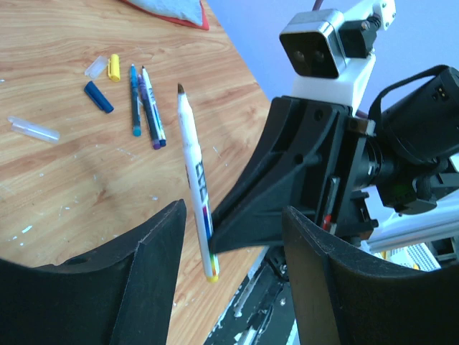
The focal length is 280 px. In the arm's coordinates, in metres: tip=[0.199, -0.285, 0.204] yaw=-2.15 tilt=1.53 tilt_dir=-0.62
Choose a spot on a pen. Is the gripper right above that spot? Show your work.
Pen: pixel (191, 149)
Going straight down, the gripper lands at: (200, 226)
Gap right in the image ~ -0.029 m
Gap up in the image ~ 0.025 m
Image right, in the arm's axes = (cos(yaw), sin(yaw)) = (cos(-2.15), sin(-2.15)) = (-0.547, -0.837)
Image up, in the arm's axes = (-sin(yaw), cos(yaw)) = (0.837, -0.547)
Move = gap right * image right + gap up * image up = -0.029 * (-0.547, -0.837) + 0.025 * (0.837, -0.547) = (0.037, 0.011) m
Goal = tip + move = (0.199, -0.285) + (0.037, 0.011) = (0.236, -0.274) m
Length of the move = sqrt(0.037**2 + 0.011**2) = 0.039 m
Lined up (within 0.02 m)? 0.039 >= 0.02, so no
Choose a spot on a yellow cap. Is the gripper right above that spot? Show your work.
Yellow cap: pixel (113, 64)
Going straight down, the gripper lands at: (200, 226)
Gap right in the image ~ -0.065 m
Gap up in the image ~ 0.268 m
Image right, in the arm's axes = (cos(yaw), sin(yaw)) = (cos(-2.15), sin(-2.15)) = (-0.547, -0.837)
Image up, in the arm's axes = (-sin(yaw), cos(yaw)) = (0.837, -0.547)
Move = gap right * image right + gap up * image up = -0.065 * (-0.547, -0.837) + 0.268 * (0.837, -0.547) = (0.260, -0.092) m
Goal = tip + move = (0.199, -0.285) + (0.260, -0.092) = (0.459, -0.377) m
Length of the move = sqrt(0.260**2 + (-0.092)**2) = 0.276 m
Lined up (within 0.02 m)? 0.276 >= 0.02, so no
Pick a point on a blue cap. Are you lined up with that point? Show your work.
Blue cap: pixel (95, 93)
Going straight down, the gripper lands at: (200, 226)
Gap right in the image ~ -0.069 m
Gap up in the image ~ 0.202 m
Image right, in the arm's axes = (cos(yaw), sin(yaw)) = (cos(-2.15), sin(-2.15)) = (-0.547, -0.837)
Image up, in the arm's axes = (-sin(yaw), cos(yaw)) = (0.837, -0.547)
Move = gap right * image right + gap up * image up = -0.069 * (-0.547, -0.837) + 0.202 * (0.837, -0.547) = (0.207, -0.053) m
Goal = tip + move = (0.199, -0.285) + (0.207, -0.053) = (0.406, -0.338) m
Length of the move = sqrt(0.207**2 + (-0.053)**2) = 0.214 m
Lined up (within 0.02 m)? 0.214 >= 0.02, so no
